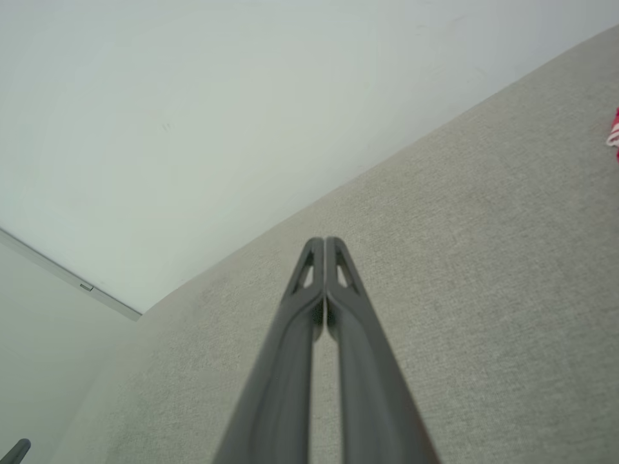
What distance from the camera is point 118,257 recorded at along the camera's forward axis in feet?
3.17

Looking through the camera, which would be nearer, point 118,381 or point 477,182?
point 477,182

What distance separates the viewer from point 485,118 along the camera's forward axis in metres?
0.37

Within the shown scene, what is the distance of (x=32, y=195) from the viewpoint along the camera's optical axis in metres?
0.85

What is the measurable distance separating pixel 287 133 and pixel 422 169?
0.36 m

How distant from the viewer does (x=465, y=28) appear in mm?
510

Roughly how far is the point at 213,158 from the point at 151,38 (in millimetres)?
245

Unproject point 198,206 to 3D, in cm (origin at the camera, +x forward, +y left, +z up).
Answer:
(80.2, 27.7, 6.4)

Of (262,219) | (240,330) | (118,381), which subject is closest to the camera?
(240,330)

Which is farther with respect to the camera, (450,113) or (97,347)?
(97,347)

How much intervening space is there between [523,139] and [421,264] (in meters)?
0.17

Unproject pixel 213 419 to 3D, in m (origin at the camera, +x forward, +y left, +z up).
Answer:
(0.309, 0.093, -0.182)

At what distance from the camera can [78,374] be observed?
3.153 feet

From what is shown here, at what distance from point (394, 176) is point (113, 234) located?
835 millimetres

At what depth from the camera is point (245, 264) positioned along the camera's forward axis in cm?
51.9

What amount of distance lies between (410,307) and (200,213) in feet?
2.23

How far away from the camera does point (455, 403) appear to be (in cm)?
18.6

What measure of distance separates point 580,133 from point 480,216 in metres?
0.11

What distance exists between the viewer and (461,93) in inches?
22.43

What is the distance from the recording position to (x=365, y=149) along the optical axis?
0.66 metres

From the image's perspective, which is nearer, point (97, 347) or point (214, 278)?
point (214, 278)

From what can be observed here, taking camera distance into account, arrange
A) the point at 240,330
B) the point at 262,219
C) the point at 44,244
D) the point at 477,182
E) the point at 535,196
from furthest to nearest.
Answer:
1. the point at 44,244
2. the point at 262,219
3. the point at 240,330
4. the point at 477,182
5. the point at 535,196

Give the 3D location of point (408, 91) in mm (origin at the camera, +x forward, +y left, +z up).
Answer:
(580, -185, 262)
